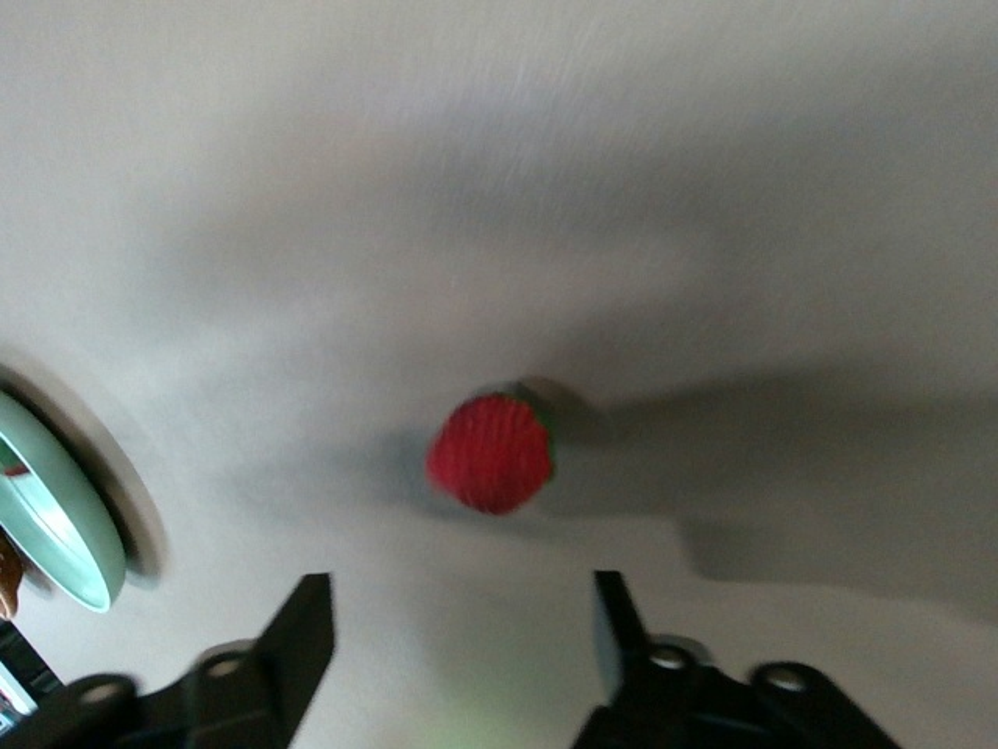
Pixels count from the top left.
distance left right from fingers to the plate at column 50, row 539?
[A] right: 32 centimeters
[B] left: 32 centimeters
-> [B] left: 32 centimeters
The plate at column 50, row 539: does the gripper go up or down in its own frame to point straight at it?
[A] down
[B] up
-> [A] down
